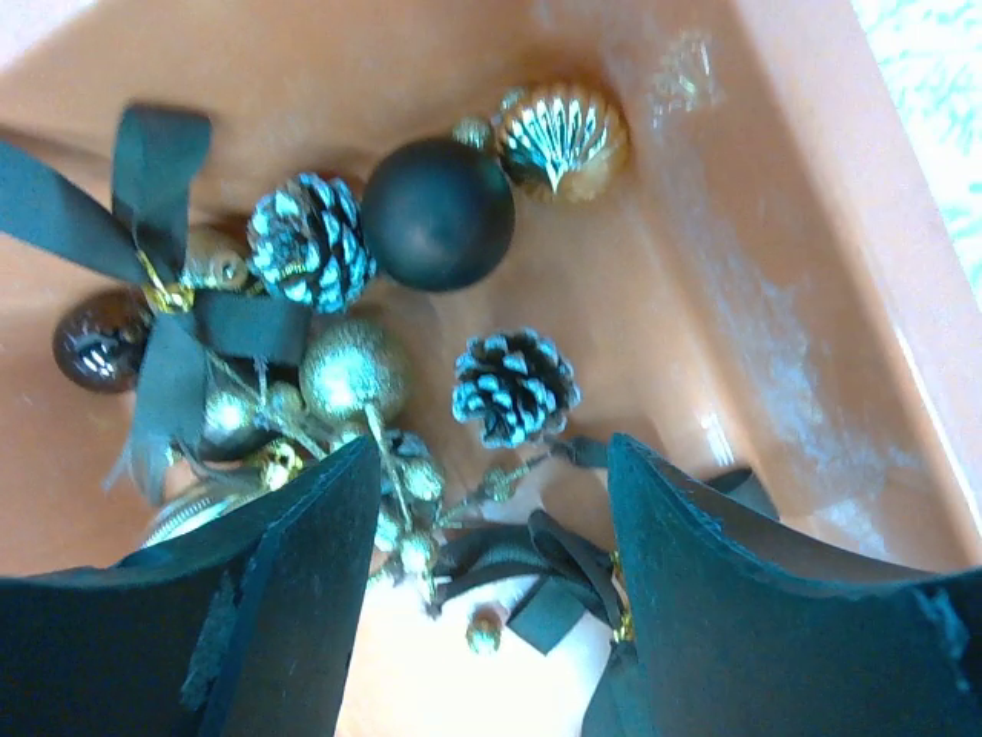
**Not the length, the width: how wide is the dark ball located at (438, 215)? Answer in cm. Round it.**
about 5 centimeters

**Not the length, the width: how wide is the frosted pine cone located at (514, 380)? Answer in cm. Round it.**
about 4 centimeters

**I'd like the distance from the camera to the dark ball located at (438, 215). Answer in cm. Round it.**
about 17 centimeters

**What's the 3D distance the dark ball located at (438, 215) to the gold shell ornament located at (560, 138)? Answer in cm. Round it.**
about 4 centimeters

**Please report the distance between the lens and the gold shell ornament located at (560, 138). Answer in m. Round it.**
about 0.17 meters

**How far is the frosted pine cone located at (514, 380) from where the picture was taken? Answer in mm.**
about 185 millimeters

